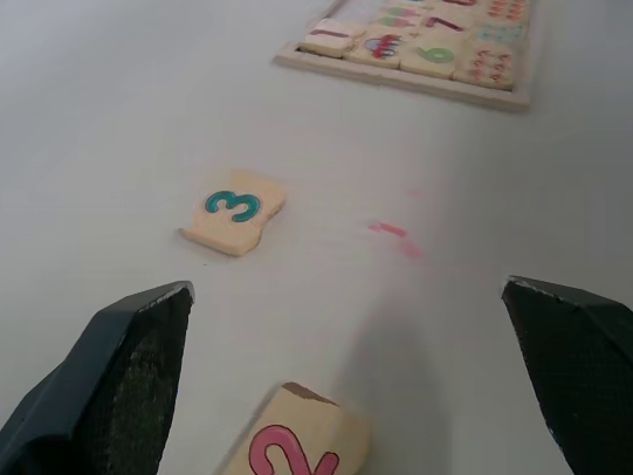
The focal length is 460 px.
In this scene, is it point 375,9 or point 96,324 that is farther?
point 375,9

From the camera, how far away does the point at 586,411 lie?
74 mm

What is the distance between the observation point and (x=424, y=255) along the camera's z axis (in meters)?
0.172

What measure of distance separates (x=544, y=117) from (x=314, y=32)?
0.485ft

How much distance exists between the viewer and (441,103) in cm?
23.5

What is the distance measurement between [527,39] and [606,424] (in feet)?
0.859

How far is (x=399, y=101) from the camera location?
0.241 metres

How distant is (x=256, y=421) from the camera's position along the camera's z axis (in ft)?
0.428

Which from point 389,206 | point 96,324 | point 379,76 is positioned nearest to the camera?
point 96,324

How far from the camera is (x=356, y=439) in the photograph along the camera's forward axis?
11.9 centimetres

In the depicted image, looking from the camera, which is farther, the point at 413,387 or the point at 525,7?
the point at 525,7

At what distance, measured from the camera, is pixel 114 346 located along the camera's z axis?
0.065 m

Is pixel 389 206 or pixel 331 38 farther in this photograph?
pixel 331 38

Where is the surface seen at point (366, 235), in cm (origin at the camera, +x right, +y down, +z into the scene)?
(2.0, -0.1, 18.1)

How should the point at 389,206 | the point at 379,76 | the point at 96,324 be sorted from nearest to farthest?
the point at 96,324, the point at 389,206, the point at 379,76

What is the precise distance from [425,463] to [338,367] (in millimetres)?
37

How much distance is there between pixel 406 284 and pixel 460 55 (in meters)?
0.161

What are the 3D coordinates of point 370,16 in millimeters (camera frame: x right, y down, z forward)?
(35, -146, 305)

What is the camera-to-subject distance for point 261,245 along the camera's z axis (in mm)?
183

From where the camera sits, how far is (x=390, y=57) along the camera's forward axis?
26.1 centimetres

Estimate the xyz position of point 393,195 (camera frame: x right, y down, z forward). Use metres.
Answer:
(0.032, -0.017, 0.195)

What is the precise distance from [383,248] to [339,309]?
0.032 m

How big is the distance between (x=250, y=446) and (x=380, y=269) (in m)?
0.078
